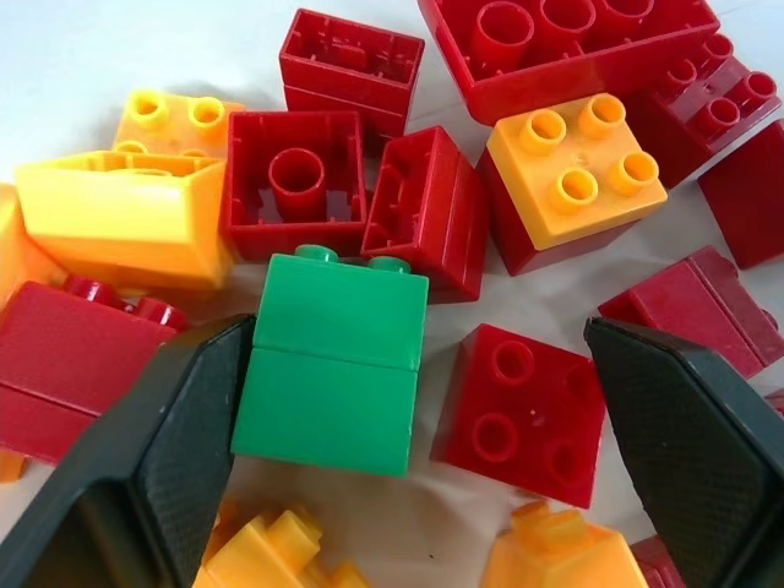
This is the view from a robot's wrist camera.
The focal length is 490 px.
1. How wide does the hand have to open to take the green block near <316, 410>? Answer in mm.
18
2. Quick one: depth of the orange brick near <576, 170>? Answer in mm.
99
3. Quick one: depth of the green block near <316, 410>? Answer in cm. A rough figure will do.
8
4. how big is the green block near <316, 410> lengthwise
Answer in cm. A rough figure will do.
3
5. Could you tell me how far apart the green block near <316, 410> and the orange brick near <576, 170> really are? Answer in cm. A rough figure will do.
7
